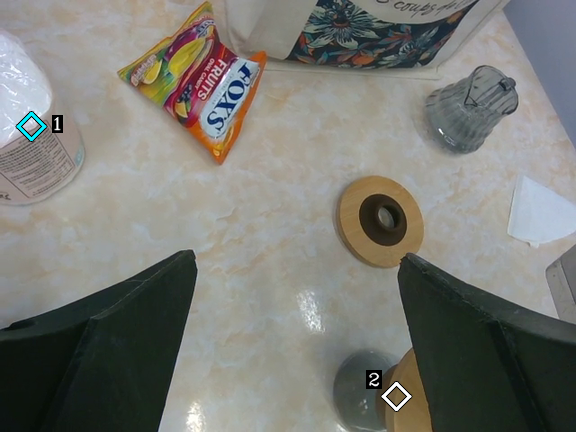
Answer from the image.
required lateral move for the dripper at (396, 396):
Right.
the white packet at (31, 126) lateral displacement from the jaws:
Left: 19.5 centimetres.
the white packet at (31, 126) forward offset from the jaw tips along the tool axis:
13.3 centimetres.
